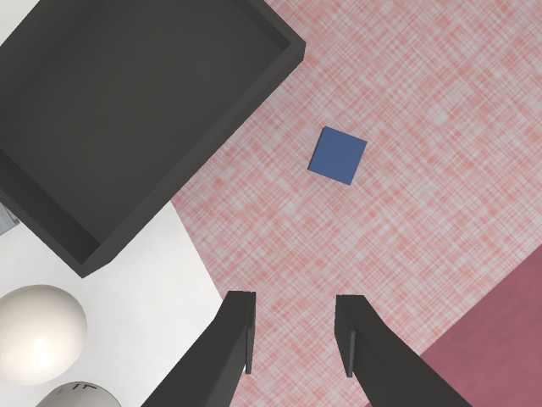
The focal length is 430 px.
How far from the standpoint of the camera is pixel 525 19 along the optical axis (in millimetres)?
280

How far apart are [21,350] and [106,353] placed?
7.1cm

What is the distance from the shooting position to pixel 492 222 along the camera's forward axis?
0.964 ft

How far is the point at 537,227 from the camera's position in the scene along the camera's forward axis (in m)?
0.293

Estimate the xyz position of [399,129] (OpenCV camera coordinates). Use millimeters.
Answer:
(85, -49, 290)

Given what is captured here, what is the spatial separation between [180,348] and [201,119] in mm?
162

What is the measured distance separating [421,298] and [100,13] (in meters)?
0.288

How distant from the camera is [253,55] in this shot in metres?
0.285

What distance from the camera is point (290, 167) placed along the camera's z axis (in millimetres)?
295

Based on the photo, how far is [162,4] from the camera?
283mm

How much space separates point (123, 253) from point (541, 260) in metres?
0.652

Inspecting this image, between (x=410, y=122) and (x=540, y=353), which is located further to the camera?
(x=540, y=353)

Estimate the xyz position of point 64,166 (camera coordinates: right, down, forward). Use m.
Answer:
(-0.141, -0.025, 0.297)

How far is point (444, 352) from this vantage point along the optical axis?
2.287 ft

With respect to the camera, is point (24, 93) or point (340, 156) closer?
point (340, 156)

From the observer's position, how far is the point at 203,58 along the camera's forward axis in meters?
0.286

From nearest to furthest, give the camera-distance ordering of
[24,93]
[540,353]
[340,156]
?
[340,156]
[24,93]
[540,353]
